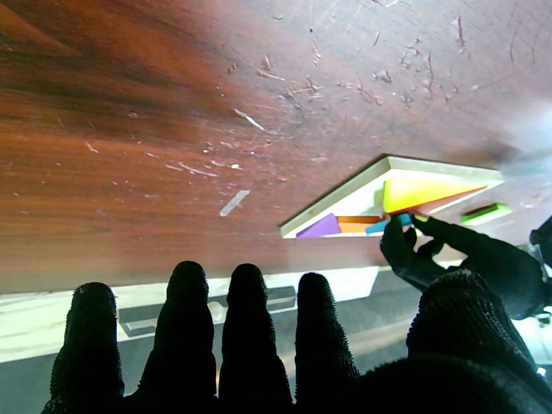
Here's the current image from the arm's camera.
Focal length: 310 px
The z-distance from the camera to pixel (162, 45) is 11.7 centimeters.
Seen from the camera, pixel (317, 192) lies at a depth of 28.9 centimeters.
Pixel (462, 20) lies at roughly 13.9 centimeters from the camera.
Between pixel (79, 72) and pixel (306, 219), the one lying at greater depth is pixel (306, 219).
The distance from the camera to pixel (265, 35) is 12.3 centimeters.
